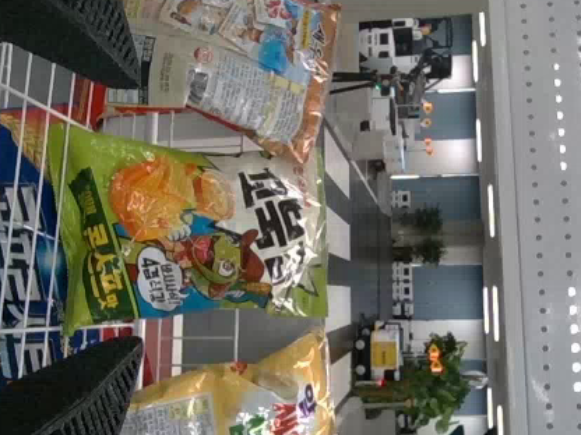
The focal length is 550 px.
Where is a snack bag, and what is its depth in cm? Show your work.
Position in the image: (172, 233)
Opposite edges: (62, 230), (323, 212)
Size in pixels = √((323 − 62)² + (230 − 212)²) = 262 px
Real size ≈ 21.9 cm
Distance = focal length × real size ÷ size in pixels = 550 × 21.9 ÷ 262 = 46.0 cm
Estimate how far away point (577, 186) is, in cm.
49.0
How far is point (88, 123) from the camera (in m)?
0.46
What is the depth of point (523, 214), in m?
0.49
